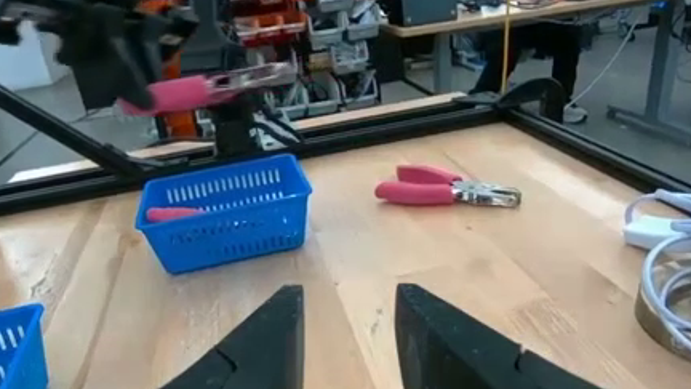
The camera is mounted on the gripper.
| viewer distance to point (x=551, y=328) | 34.1 centimeters |
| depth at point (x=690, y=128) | 277.8 centimeters |
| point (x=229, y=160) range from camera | 65.1 centimeters |
